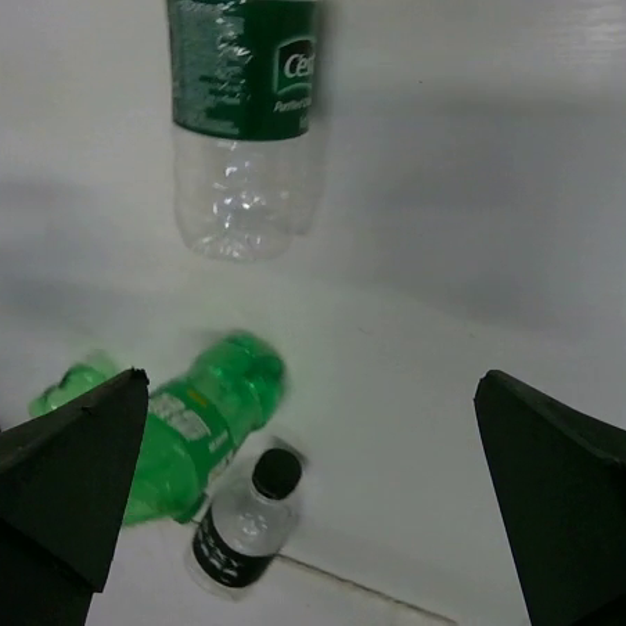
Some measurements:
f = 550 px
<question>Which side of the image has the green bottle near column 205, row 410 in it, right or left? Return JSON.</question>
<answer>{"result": "left"}</answer>
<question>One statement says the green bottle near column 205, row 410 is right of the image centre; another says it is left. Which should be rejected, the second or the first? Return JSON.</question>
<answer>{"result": "the first"}</answer>
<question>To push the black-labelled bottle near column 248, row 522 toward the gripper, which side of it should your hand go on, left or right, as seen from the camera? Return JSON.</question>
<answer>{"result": "left"}</answer>
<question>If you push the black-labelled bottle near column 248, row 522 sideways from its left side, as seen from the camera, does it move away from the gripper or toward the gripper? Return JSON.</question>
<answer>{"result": "toward the gripper"}</answer>
